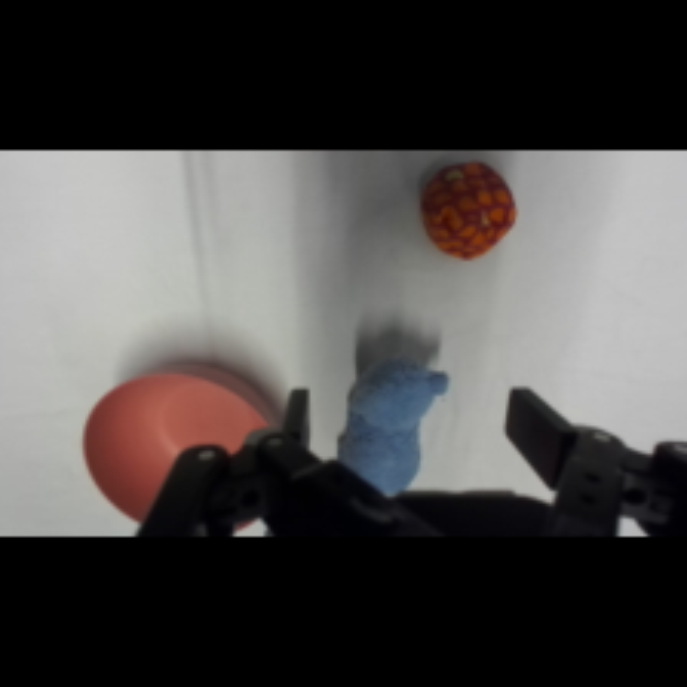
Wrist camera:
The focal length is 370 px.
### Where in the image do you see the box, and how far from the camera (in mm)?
not in this picture

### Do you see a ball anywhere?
yes

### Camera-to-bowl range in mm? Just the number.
378

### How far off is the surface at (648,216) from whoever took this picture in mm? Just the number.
297

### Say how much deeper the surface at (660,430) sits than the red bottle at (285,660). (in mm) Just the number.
no red bottle in view

